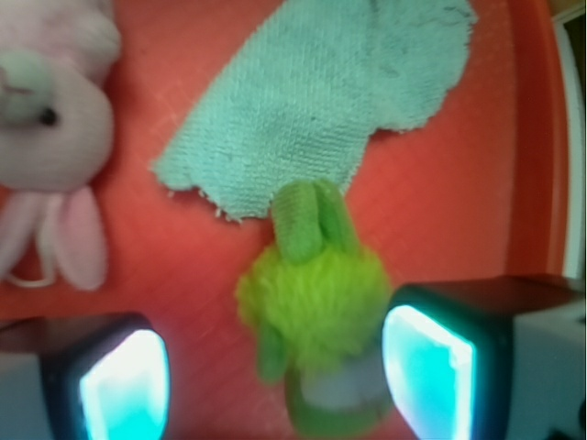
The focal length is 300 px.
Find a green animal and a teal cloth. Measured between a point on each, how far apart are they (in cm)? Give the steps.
Green animal: at (315, 315), depth ≈ 7.6 cm
Teal cloth: at (322, 92), depth ≈ 9.8 cm
Difference across the image ≈ 6.7 cm
Depth difference = 9.8 - 7.6 = 2.2 cm
Total distance = sqrt(difference across the image^2 + depth difference^2) = sqrt(6.7^2 + 2.2^2) = 7.1 cm
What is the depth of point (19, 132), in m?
0.066
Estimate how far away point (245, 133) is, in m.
0.095
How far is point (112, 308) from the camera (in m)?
0.097
